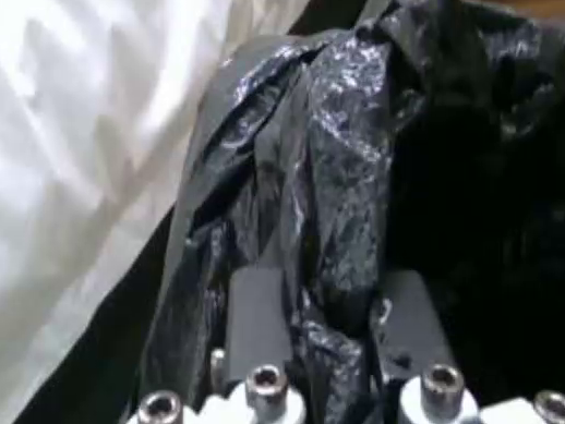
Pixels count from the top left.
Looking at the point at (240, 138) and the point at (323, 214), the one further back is the point at (240, 138).
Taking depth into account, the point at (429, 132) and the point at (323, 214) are 5.3 cm apart.
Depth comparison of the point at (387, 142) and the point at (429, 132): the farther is the point at (429, 132).
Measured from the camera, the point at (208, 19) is 47.0 cm away.
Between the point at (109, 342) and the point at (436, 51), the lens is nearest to the point at (436, 51).
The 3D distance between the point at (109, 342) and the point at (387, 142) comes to 35.6 cm.
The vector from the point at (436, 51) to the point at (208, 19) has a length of 35.3 cm.
